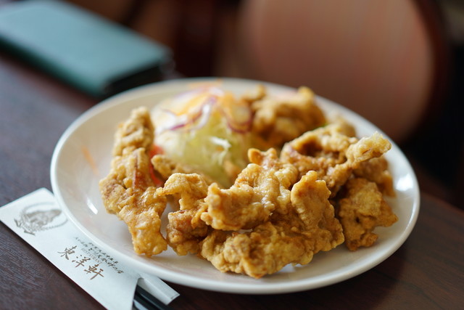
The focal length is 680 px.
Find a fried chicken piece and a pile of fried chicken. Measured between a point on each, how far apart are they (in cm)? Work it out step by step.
Fried chicken piece: pixel (135, 184), depth ≈ 41.2 cm
Pile of fried chicken: pixel (262, 194), depth ≈ 39.3 cm
Gap in the image plane ≈ 7.6 cm
Depth gap = 41.2 - 39.3 = 1.9 cm
Straight-line distance = sqrt(gap in the image plane^2 + depth gap^2) = sqrt(7.6^2 + 1.9^2) = 7.8 cm
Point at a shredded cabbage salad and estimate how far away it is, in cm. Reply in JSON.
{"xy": [205, 131], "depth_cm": 50.4}
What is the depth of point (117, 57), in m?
0.603
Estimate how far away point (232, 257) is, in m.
0.372
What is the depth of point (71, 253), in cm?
40.4
